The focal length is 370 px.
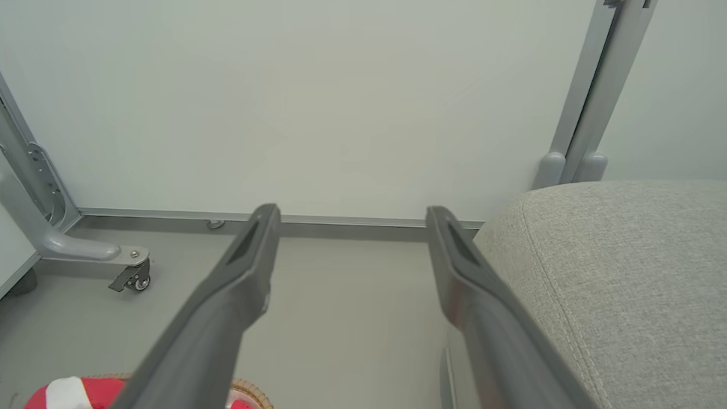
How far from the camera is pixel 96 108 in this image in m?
0.593

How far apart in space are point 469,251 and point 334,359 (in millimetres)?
538

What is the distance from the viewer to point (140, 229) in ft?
2.609

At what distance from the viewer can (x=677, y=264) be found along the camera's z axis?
0.269 m

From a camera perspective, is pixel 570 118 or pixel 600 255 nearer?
pixel 600 255

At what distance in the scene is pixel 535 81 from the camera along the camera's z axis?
549 millimetres

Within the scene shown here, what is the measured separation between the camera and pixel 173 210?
0.727 metres

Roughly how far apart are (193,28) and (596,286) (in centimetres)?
57.7

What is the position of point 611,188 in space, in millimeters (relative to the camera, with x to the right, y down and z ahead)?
(235, -15, 359)

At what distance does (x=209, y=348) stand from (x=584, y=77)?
2.069 feet

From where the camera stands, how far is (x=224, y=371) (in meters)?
0.072

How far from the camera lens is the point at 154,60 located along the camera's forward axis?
54.1 centimetres

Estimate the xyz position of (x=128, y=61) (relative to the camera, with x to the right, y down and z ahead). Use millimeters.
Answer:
(-374, -227, 543)

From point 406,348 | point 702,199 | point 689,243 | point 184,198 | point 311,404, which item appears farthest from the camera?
point 184,198

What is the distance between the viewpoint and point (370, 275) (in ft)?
2.310

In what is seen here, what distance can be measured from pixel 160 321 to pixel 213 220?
0.808 ft

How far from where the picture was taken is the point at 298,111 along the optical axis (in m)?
0.589

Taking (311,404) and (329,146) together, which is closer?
(311,404)

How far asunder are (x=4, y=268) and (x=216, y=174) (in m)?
0.378

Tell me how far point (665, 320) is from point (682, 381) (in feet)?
0.133

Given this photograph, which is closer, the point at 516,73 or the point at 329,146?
the point at 516,73

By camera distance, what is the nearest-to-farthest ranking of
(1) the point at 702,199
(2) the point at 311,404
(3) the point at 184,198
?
(1) the point at 702,199 → (2) the point at 311,404 → (3) the point at 184,198

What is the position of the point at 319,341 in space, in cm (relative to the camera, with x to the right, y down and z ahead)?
(-7.2, 22.0, 59.8)
